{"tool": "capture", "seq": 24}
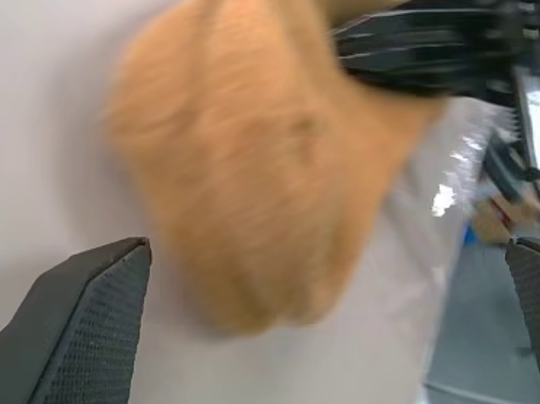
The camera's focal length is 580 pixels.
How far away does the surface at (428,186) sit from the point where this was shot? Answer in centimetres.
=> 26 cm
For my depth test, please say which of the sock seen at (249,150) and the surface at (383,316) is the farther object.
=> The surface at (383,316)
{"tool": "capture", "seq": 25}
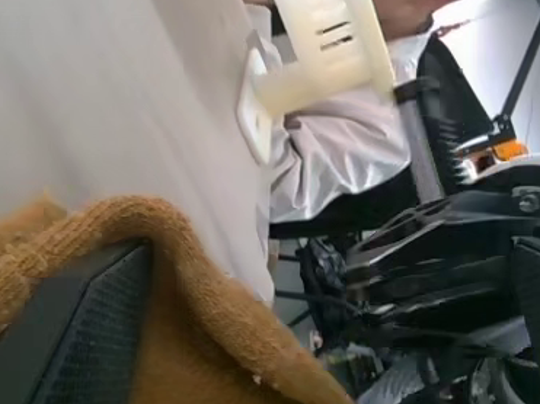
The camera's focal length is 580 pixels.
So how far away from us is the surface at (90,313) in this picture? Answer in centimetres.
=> 7 cm
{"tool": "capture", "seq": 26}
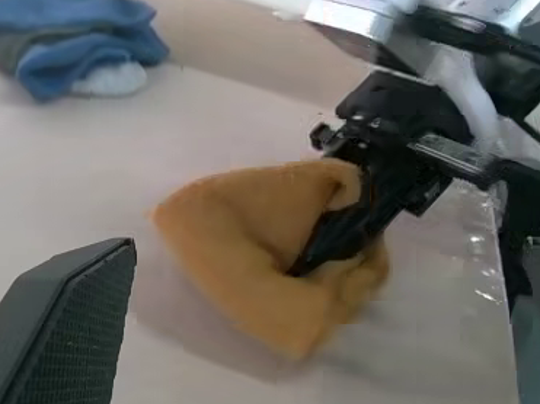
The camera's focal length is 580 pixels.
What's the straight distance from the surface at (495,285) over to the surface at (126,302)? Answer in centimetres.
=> 23 cm
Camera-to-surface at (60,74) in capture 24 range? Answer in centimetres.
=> 13 cm
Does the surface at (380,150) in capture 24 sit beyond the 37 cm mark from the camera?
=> No
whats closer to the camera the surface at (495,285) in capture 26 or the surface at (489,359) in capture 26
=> The surface at (489,359) in capture 26
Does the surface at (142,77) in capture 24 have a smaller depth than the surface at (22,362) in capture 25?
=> No
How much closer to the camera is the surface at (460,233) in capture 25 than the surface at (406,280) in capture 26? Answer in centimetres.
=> 13 cm
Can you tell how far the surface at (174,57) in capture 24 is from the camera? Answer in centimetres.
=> 13 cm
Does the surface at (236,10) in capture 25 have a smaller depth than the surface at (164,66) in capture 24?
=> No
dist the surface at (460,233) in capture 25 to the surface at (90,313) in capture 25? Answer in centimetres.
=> 10 cm
